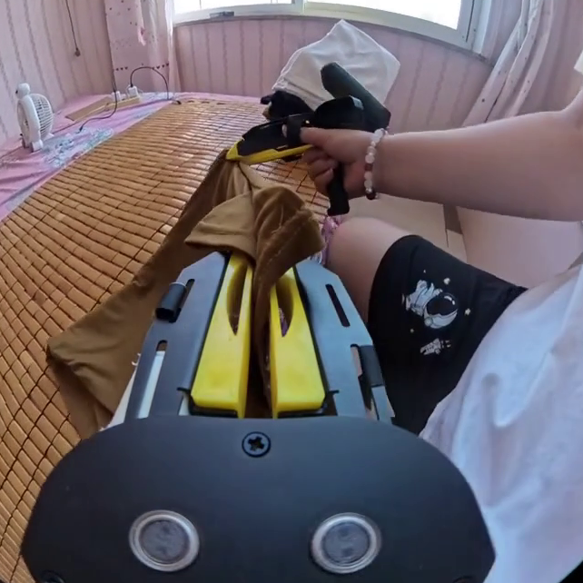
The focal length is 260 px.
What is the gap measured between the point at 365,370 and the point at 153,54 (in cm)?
178.0

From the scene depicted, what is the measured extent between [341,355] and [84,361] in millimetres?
326

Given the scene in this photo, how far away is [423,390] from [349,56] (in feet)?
2.16

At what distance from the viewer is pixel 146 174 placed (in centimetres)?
47.8

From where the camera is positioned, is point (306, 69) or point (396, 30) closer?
point (306, 69)

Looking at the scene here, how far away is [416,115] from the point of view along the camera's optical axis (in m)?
1.01

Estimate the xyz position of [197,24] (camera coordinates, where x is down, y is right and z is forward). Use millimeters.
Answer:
(-1477, -505, 854)

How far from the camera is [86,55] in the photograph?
32.29 inches

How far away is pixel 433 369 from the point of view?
0.796 ft

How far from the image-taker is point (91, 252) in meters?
0.35

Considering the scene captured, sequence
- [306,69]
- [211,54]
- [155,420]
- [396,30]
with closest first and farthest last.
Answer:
[155,420]
[306,69]
[396,30]
[211,54]

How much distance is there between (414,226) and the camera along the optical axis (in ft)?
3.74

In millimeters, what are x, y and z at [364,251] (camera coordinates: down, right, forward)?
(-52, 100, 339)

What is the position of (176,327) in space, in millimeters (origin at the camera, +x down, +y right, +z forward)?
(13, -37, 78)

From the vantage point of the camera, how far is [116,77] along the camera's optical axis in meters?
1.10

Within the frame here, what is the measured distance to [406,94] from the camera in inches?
37.19

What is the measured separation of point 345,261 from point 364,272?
4.0 cm

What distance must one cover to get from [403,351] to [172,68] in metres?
1.79

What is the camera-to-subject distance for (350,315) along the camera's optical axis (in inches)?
3.56

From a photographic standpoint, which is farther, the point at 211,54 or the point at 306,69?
the point at 211,54

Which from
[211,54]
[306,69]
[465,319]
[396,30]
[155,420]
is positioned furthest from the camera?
[211,54]

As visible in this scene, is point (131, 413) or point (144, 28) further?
point (144, 28)
